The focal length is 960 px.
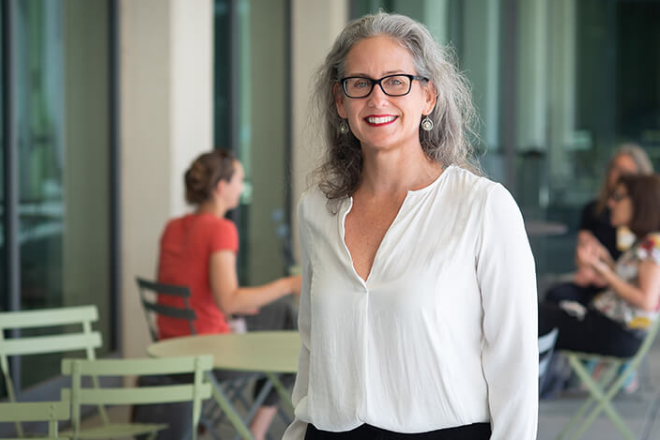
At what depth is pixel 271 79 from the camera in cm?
897

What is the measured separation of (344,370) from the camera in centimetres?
187

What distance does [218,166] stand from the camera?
460cm

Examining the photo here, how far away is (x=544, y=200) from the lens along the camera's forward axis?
10.6 metres

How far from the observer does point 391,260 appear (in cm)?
184

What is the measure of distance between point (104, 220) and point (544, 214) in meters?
5.99

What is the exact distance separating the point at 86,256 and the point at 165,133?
903 mm

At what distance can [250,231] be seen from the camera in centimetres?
835

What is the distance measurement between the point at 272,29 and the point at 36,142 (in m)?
4.15

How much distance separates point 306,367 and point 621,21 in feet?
31.7

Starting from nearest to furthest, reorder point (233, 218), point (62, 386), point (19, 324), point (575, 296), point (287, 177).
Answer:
point (287, 177) → point (19, 324) → point (62, 386) → point (575, 296) → point (233, 218)

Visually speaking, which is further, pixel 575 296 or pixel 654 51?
pixel 654 51

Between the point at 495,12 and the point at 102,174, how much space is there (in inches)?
221

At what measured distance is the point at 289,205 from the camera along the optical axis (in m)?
9.23

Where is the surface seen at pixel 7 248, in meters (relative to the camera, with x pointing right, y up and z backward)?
(-1.64, -0.14, -4.85)

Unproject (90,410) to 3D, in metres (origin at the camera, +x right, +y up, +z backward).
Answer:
(-1.40, -1.11, -5.59)

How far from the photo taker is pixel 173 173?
236 inches

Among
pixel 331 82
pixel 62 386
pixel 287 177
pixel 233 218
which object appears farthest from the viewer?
pixel 233 218

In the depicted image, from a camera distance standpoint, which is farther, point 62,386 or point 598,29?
point 598,29

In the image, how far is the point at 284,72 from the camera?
366 inches

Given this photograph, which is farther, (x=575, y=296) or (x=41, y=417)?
(x=575, y=296)

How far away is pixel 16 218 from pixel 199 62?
195cm

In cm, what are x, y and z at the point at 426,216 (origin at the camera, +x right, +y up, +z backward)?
(19, 1, -185)
